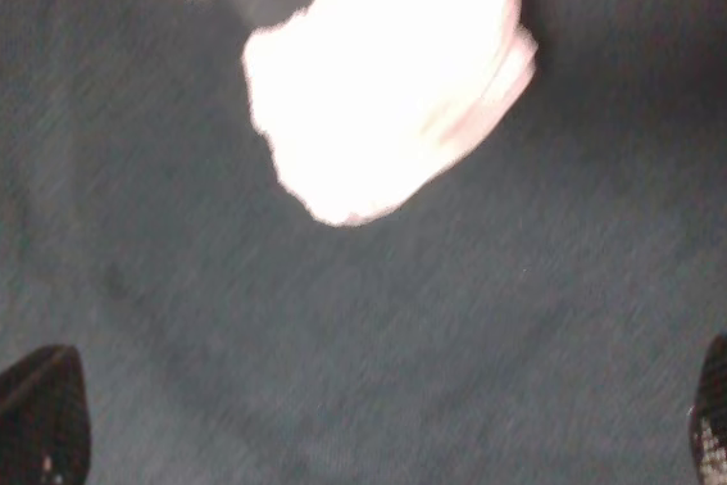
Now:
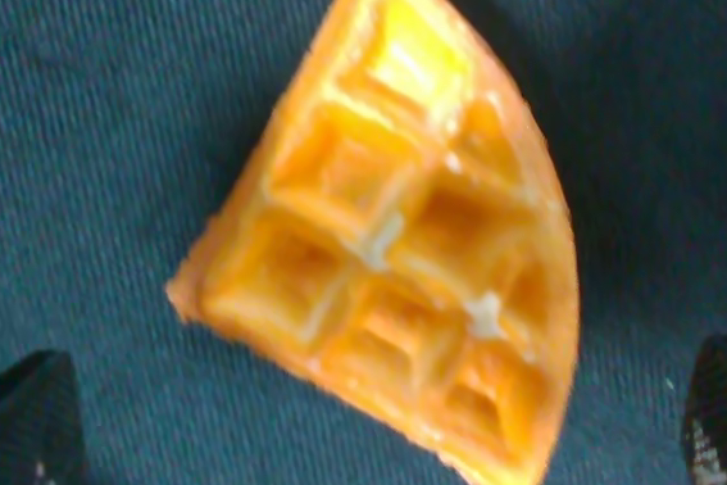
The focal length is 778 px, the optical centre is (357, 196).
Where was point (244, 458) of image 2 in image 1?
out of view
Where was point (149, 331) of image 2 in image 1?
out of view
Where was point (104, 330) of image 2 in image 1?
out of view
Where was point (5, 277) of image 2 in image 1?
out of view
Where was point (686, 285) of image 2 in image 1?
out of view
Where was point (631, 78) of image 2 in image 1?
out of view
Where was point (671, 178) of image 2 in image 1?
out of view
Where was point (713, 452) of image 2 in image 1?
on the gripper
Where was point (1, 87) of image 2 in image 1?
out of view
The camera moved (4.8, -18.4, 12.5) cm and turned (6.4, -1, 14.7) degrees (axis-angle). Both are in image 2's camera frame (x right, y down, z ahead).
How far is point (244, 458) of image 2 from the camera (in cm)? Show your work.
Match in image 1: out of view, so can't triangulate
Depth ≈ 18.1 cm
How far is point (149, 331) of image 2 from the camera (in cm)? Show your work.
Match in image 1: out of view, so can't triangulate
Depth ≈ 17.8 cm
